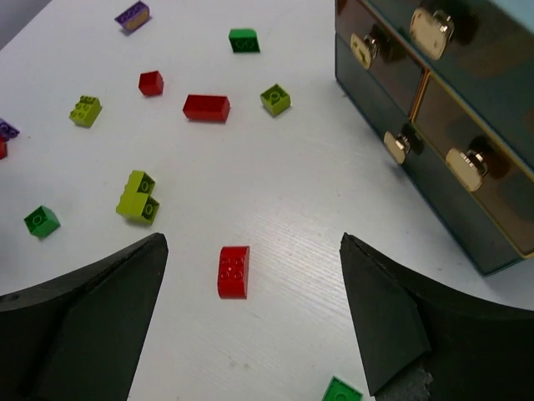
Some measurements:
> how much further forward from the fingertips to the red lego near (232,279)
Reply in plain English.
8.9cm from the fingertips.
> Along the gripper's pointing direction, would the green lego near (42,221) lie beyond a 40cm advance? Yes or no?
No
> Looking at the image, how far left or right of the fingertips is the red lego near (232,279)? Reply in plain English.
3.4cm to the left, more or less.
> left or right for the green lego near (42,221)
Reply in plain English.
My answer: left.
